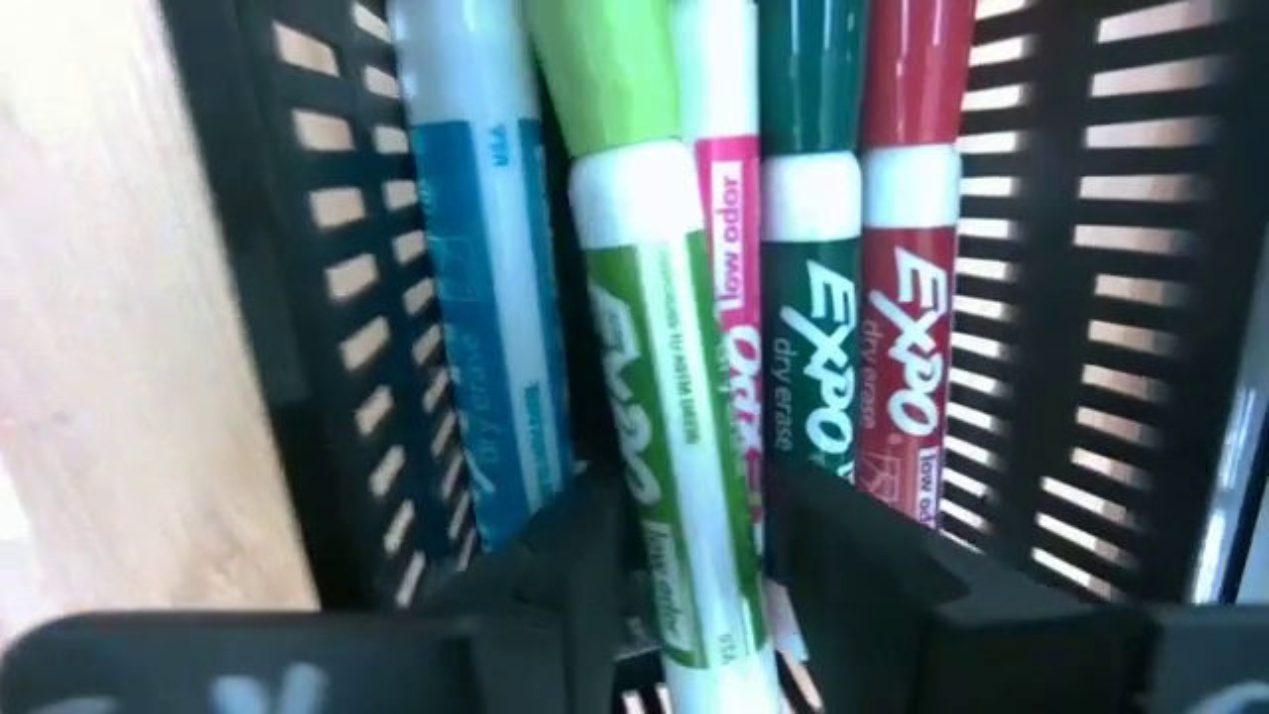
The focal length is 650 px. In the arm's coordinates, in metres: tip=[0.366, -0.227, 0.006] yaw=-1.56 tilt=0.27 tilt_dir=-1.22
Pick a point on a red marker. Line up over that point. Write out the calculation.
Red marker: at (909, 330)
Spot straight below the gripper: (698, 469)
Gap right in the picture ~ 0.035 m
Gap up in the picture ~ 0.023 m
Picture right, in the arm's axes = (cos(yaw), sin(yaw)) = (cos(-1.56), sin(-1.56)) = (0.011, -1.000)
Picture up, in the arm's axes = (-sin(yaw), cos(yaw)) = (1.000, 0.011)
Move = gap right * picture right + gap up * picture up = 0.035 * (0.011, -1.000) + 0.023 * (1.000, 0.011) = (0.023, -0.035) m
New position = tip + move = (0.366, -0.227) + (0.023, -0.035) = (0.389, -0.262) m
Distance to move = sqrt(0.023**2 + (-0.035)**2) = 0.042 m
Lined up before moving (within 0.02 m)? 0.042 >= 0.02, so no
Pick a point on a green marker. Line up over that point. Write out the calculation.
Green marker: at (601, 38)
Spot straight below the gripper: (698, 469)
Gap right in the picture ~ -0.019 m
Gap up in the picture ~ 0.062 m
Picture right, in the arm's axes = (cos(yaw), sin(yaw)) = (cos(-1.56), sin(-1.56)) = (0.011, -1.000)
Picture up, in the arm's axes = (-sin(yaw), cos(yaw)) = (1.000, 0.011)
Move = gap right * picture right + gap up * picture up = -0.019 * (0.011, -1.000) + 0.062 * (1.000, 0.011) = (0.062, 0.020) m
New position = tip + move = (0.366, -0.227) + (0.062, 0.020) = (0.428, -0.207) m
Distance to move = sqrt(0.062**2 + 0.020**2) = 0.065 m
Lined up before moving (within 0.02 m)? 0.065 >= 0.02, so no
